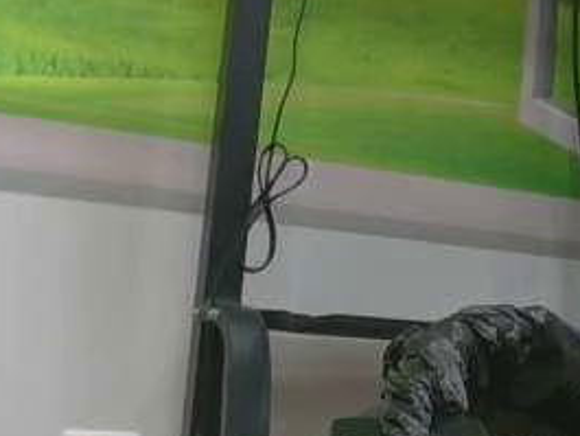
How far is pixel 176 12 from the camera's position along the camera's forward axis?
104.1 cm

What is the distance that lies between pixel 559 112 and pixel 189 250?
1.831ft

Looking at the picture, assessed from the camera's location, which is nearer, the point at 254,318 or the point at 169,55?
the point at 254,318

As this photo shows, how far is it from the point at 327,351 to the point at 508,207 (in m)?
0.325

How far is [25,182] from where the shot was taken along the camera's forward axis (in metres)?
0.977

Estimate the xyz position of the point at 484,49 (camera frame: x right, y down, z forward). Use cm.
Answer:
(26.6, -23.0, 116.7)

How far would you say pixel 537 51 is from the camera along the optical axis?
1194 millimetres

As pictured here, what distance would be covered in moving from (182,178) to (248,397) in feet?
1.138

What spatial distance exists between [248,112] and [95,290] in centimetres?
27.1

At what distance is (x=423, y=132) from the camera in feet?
3.707

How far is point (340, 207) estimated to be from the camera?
1088mm

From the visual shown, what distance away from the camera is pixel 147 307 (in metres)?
1.006

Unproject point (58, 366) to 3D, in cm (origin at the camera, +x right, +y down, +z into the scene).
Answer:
(-25.5, 16.5, 97.2)

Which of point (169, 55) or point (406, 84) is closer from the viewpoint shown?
point (169, 55)

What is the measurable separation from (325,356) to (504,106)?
1.387 feet

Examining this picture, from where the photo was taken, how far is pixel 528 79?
3.888 ft

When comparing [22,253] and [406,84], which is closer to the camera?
[22,253]

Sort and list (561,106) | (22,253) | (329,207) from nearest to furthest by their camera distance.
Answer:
(22,253), (329,207), (561,106)

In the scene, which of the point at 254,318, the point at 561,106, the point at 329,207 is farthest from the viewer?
the point at 561,106

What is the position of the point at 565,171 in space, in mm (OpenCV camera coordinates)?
(388, -65, 1194)

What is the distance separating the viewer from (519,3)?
1.190 meters

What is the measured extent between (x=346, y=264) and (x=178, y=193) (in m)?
0.227

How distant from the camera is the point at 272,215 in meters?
1.034
